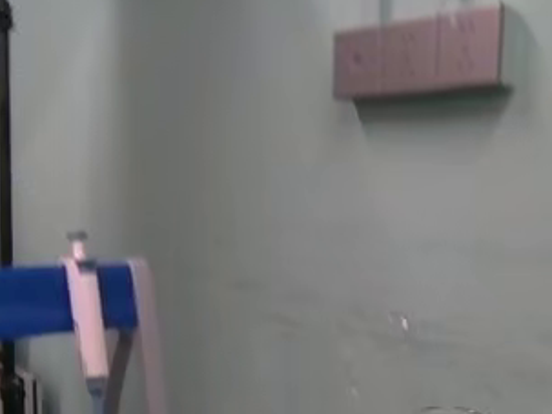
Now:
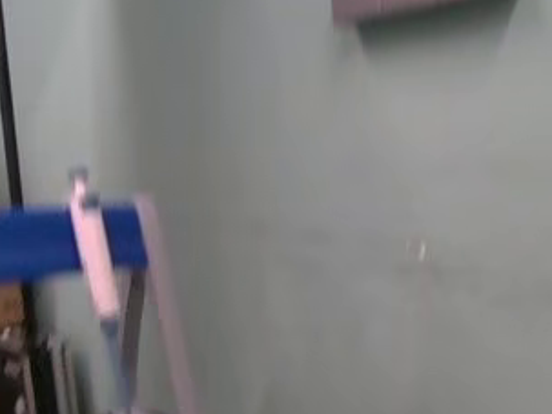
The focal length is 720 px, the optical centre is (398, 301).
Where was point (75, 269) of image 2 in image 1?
[66, 330]
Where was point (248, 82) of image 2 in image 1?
[245, 143]
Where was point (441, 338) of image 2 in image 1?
[418, 409]
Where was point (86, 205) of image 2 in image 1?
[82, 268]
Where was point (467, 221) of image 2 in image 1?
[450, 299]
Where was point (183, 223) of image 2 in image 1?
[168, 271]
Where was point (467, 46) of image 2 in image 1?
[460, 134]
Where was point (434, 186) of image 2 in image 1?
[420, 263]
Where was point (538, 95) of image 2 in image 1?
[525, 187]
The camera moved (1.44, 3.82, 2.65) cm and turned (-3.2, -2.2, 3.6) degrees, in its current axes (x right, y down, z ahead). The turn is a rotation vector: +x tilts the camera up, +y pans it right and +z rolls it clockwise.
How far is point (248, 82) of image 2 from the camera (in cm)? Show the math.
In image 1: (245, 143)
Lens distortion: small
Without the rotation = (245, 143) rotated by (3.2, 2.2, -3.6) degrees = (261, 111)
Shift in y = 111 - 82 = 29 px
Pixels from centre = 111 - 301 = -190 px
Depth = (focal length · move down - pixels from centre · move ahead) / shift = (720 · 3.82 - (-190) · 2.65) / 29 = (2750.4 - (-503.5)) / 29 = 3253.9 / 29 = 112.2 cm
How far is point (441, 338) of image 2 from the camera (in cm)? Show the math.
In image 1: (418, 409)
Lens distortion: small
Without the rotation = (418, 409) rotated by (3.2, 2.2, -3.6) degrees = (451, 366)
Shift in y = 366 - 338 = 28 px
Pixels from centre = 366 - 301 = 65 px
Depth = (focal length · move down - pixels from centre · move ahead) / shift = (720 · 3.82 - 65 · 2.65) / 28 = (2750.4 - 172.25) / 28 = 2578.15 / 28 = 92.1 cm
